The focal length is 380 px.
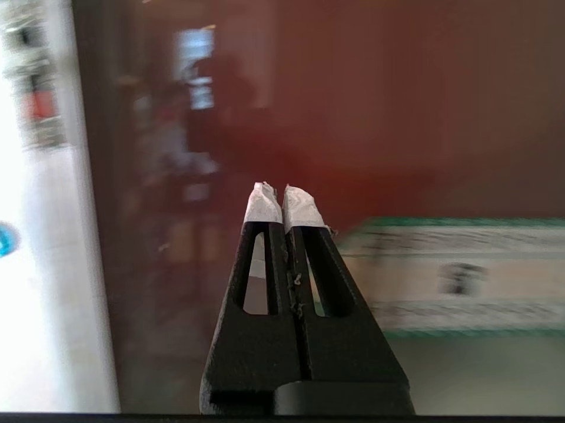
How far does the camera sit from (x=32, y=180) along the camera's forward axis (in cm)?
45.8

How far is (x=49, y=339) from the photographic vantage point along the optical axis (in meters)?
0.550

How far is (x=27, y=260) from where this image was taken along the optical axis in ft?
1.647

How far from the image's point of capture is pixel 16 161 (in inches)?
17.80

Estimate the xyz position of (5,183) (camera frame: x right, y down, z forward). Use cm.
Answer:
(-36.2, -3.7, 46.2)

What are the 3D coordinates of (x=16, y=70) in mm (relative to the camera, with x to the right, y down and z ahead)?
(-307, -164, 409)

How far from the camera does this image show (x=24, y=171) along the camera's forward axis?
45.6cm

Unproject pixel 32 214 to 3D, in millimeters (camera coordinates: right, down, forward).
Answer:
(-336, 4, 478)

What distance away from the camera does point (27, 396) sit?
57.7 centimetres

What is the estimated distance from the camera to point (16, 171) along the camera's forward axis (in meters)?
0.457

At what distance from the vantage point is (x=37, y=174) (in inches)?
17.75

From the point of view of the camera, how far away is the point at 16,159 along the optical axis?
1.479 ft
